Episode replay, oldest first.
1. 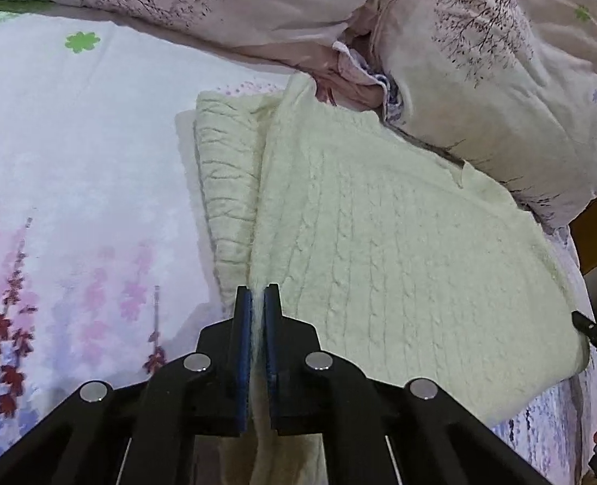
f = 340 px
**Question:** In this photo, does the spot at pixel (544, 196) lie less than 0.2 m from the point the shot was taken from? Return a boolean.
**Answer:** false

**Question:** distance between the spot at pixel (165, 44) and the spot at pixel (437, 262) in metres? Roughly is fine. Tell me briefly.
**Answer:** About 0.24 m apart.

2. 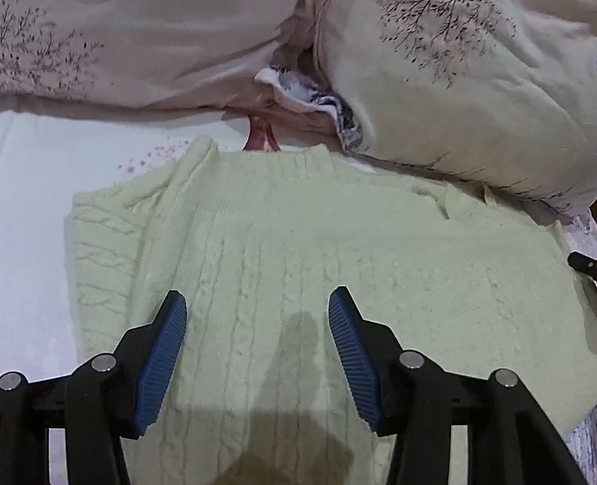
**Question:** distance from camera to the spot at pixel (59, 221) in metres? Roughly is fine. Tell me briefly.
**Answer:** Its depth is about 0.14 m.

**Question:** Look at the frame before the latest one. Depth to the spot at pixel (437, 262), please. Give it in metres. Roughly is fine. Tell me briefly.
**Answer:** The spot at pixel (437, 262) sits about 0.20 m away.

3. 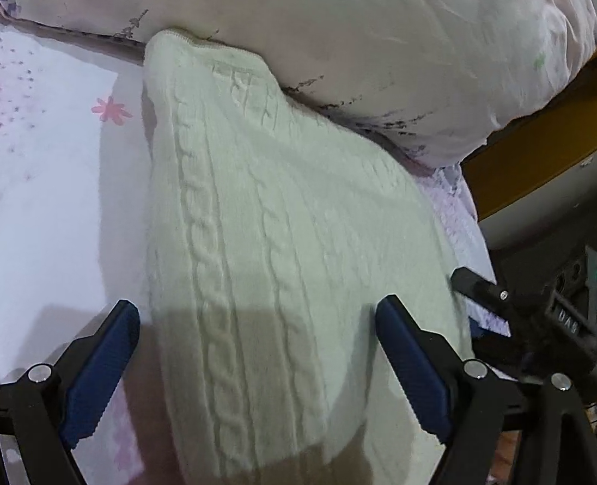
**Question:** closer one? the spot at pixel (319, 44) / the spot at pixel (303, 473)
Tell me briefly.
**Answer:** The spot at pixel (303, 473) is nearer the lens.

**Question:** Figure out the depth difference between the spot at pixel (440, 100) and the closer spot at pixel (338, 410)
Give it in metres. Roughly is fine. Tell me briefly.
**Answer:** Depth difference is 0.13 m.

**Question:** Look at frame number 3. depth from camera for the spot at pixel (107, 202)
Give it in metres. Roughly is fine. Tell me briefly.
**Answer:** 0.12 m from the camera.

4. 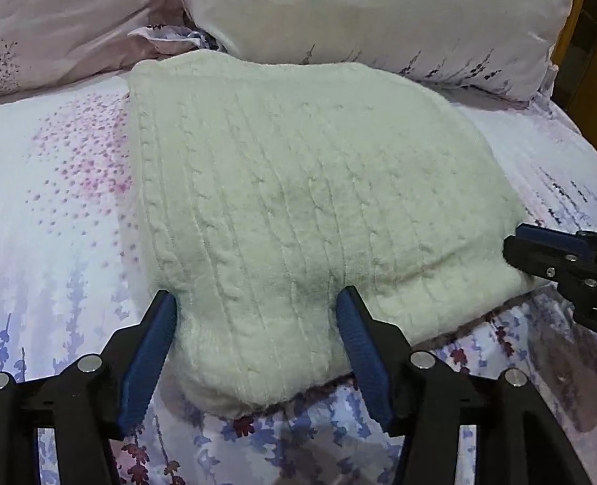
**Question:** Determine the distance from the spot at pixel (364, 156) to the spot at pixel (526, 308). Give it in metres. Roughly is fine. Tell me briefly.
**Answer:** Around 0.15 m.

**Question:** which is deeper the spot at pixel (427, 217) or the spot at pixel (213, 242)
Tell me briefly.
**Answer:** The spot at pixel (427, 217) lies farther out.

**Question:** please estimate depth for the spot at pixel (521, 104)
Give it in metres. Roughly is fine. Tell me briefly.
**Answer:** Maybe 0.44 m.

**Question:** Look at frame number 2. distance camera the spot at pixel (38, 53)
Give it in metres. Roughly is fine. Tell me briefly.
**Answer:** The camera is 0.13 m from the spot at pixel (38, 53).

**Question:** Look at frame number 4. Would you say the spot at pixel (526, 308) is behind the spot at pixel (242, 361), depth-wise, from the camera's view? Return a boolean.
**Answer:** true

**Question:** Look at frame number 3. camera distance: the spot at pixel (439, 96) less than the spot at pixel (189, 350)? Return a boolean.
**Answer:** false

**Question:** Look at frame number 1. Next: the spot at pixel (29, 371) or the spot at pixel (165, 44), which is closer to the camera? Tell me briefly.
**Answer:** The spot at pixel (29, 371) is nearer.

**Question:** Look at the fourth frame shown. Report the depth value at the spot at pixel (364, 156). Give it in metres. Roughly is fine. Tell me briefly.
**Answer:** It's about 0.14 m away.

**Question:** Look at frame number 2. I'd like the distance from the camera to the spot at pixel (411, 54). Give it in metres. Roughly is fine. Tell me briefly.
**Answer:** 0.20 m or so.

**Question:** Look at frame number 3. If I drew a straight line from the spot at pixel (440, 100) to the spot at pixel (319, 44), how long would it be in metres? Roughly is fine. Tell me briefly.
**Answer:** Around 0.12 m, point to point.

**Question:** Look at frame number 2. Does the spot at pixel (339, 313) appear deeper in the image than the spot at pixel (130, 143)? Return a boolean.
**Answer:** false

